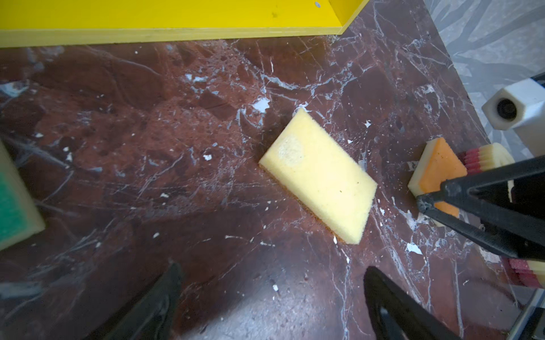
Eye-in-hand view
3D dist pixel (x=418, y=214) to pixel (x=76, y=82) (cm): 37.7
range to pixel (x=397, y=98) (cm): 31.6
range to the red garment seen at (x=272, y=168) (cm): Not in view.
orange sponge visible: 1.
